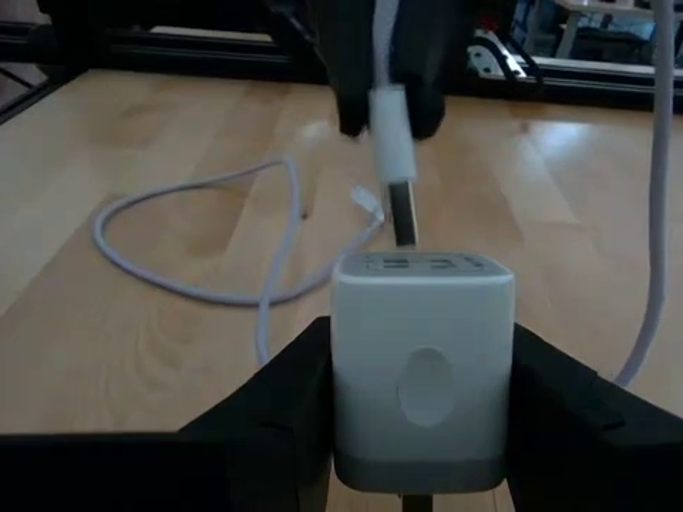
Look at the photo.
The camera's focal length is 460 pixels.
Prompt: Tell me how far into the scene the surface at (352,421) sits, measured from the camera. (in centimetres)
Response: 7.8 cm

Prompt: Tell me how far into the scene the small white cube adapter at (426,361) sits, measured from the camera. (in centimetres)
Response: 7.6 cm

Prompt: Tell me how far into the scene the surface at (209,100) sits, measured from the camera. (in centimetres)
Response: 43.6 cm

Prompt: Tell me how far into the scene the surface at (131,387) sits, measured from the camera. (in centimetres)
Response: 18.6 cm

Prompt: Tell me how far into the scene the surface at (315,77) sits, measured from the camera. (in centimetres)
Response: 47.5 cm

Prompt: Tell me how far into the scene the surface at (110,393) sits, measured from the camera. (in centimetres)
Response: 18.4 cm

